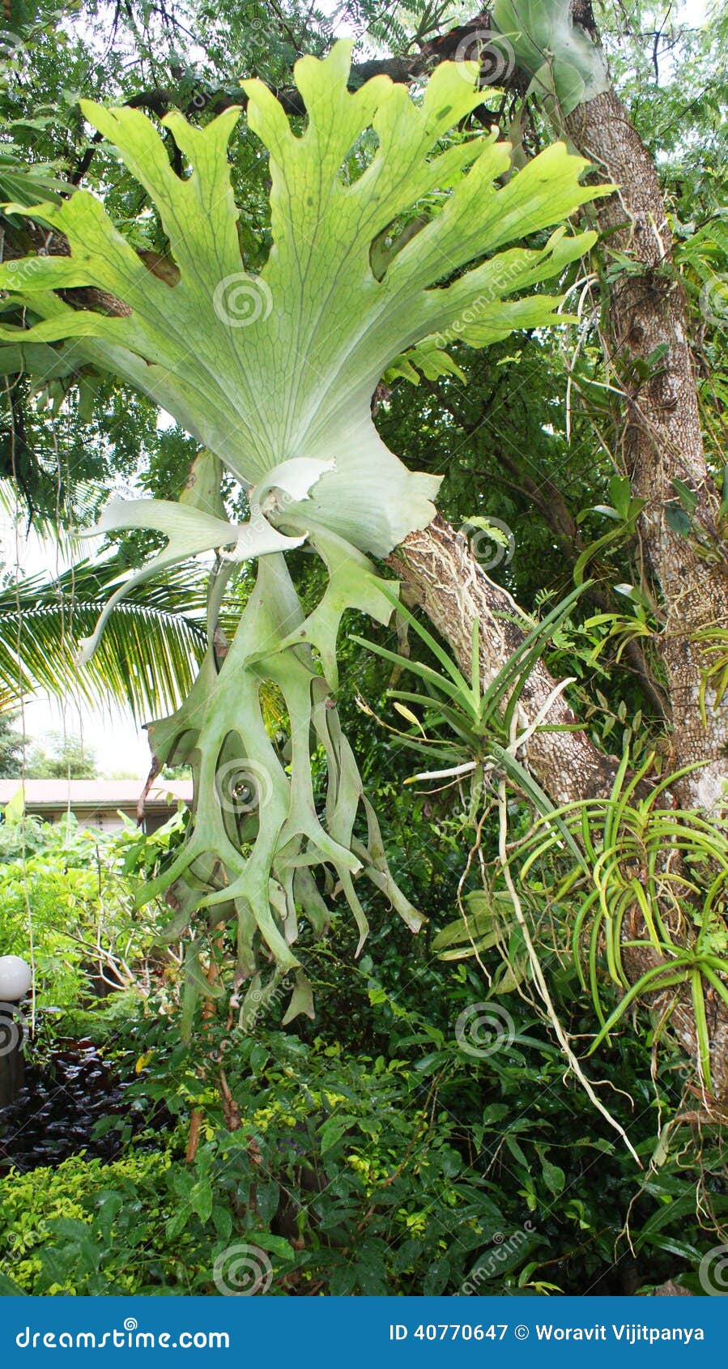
Let me know the depth of the white hanging root at (542,982). Answer in metres. Round it.
1.3
Compute the depth of the spot at (632,165) in camera coordinates. Answer in metres. Round it.
1.8
Calculate the distance from the white hanging root at (542,982) to the spot at (166,360). Answer in metres. Round it.
1.0
What's the 3D distance the spot at (632,165) to the spot at (198,366)? Answer in metres. Round it.
0.9
In this picture, how far from the camera is the spot at (198,366)? Answer in metres. Round it.
1.5
Depth to the spot at (166,360), please. Answer in metres. Round it.
1.5
What's the z-distance of the spot at (295,416) from the camera? Answer in metres. Round it.
1.5
